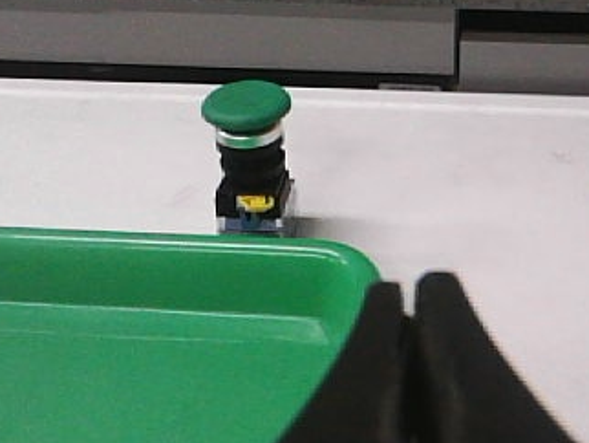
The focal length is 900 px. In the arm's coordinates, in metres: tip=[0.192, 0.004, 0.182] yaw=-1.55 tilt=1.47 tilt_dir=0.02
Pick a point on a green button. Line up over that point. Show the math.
Green button: at (246, 107)
Spot straight below the gripper: below the image
Error right in the image ≈ -0.073 m
Error up in the image ≈ 0.250 m
Image right, in the arm's axes = (cos(yaw), sin(yaw)) = (cos(-1.55), sin(-1.55)) = (0.021, -1.000)
Image up, in the arm's axes = (-sin(yaw), cos(yaw)) = (1.000, 0.021)
Move = error right × image right + error up × image up = -0.073 × (0.021, -1.000) + 0.250 × (1.000, 0.021) = (0.248, 0.078) m
Goal = tip + move = (0.192, 0.004) + (0.248, 0.078) = (0.440, 0.082) m
Length of the move = √(0.248² + 0.078²) = 0.260 m
Lined up before the move (within 0.02 m)? 0.260 ≥ 0.02, so no
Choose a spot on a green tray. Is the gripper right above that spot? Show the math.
Green tray: at (46, 394)
Spot straight below the gripper: below the image
Error right in the image ≈ -0.141 m
Error up in the image ≈ 0.166 m
Image right, in the arm's axes = (cos(yaw), sin(yaw)) = (cos(-1.55), sin(-1.55)) = (0.021, -1.000)
Image up, in the arm's axes = (-sin(yaw), cos(yaw)) = (1.000, 0.021)
Move = error right × image right + error up × image up = -0.141 × (0.021, -1.000) + 0.166 × (1.000, 0.021) = (0.163, 0.144) m
Goal = tip + move = (0.192, 0.004) + (0.163, 0.144) = (0.355, 0.148) m
Length of the move = √(0.163² + 0.144²) = 0.217 m
Lined up (within 0.02 m)? 0.217 ≥ 0.02, so no
